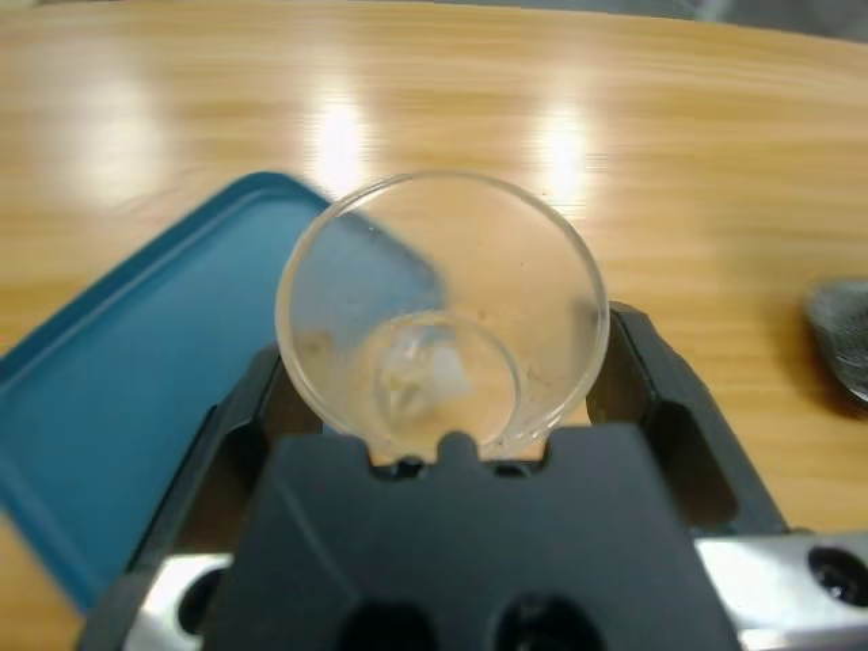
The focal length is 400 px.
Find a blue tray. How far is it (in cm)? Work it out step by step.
Location: (124, 408)
Opposite edges: (20, 526), (251, 177)
Size in pixels = √((251 - 20)² + (526 - 177)²) = 419 px
Real size ≈ 23.0 cm
Depth = focal length · real size / size in pixels = 400 · 23.0 / 419 = 22.0 cm
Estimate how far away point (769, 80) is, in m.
0.361
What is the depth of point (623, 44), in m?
0.369
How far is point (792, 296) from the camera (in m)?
0.265
